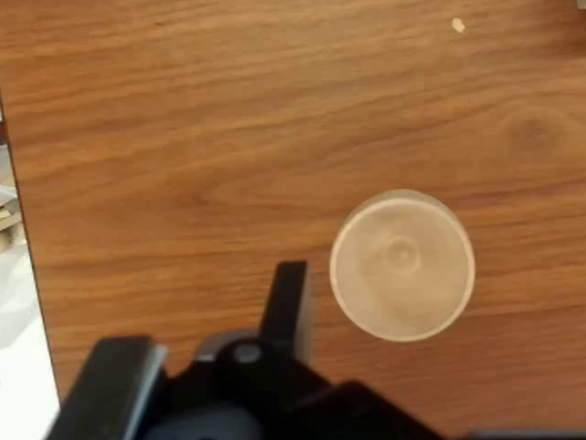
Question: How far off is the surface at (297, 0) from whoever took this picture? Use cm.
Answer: 26.6cm.

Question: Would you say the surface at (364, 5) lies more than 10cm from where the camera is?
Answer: Yes.

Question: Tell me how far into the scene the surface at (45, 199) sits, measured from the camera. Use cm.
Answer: 29.8cm.

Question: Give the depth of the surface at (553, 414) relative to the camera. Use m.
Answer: 0.266m.

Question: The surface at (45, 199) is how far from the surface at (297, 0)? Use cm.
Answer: 13.5cm.

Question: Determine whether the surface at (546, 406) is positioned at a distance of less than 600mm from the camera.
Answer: Yes.

